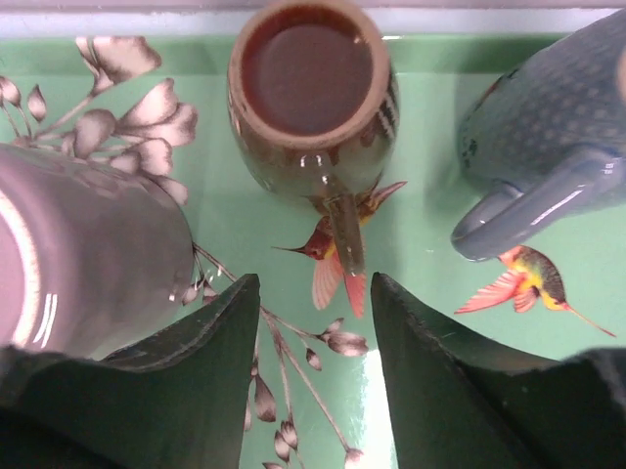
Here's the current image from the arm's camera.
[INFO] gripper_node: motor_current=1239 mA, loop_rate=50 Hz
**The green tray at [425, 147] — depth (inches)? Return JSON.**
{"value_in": 7.2}

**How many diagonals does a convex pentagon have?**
A convex pentagon has five diagonals.

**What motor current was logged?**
The logged motor current was 1239 mA.

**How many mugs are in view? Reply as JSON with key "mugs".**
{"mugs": 3}

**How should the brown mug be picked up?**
Gently, by its handle.

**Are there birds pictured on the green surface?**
Yes, birds are pictured on the green surface.

